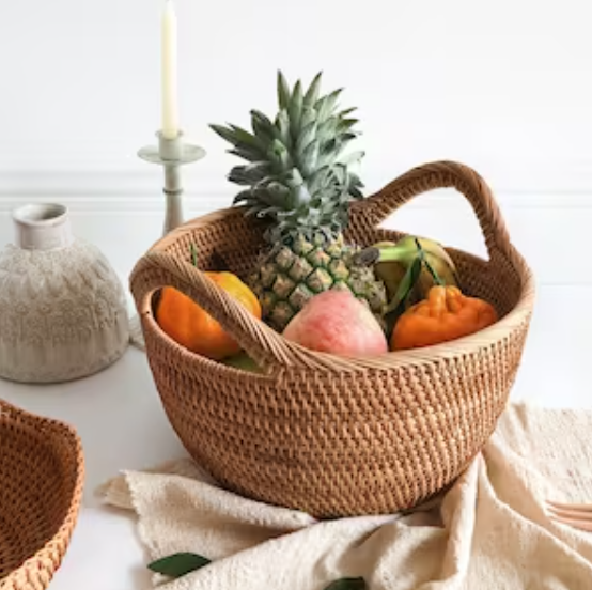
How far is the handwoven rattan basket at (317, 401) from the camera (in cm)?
99.3
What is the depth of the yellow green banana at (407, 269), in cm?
114.1
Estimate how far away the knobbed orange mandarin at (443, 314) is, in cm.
105.6
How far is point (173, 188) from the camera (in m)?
1.21
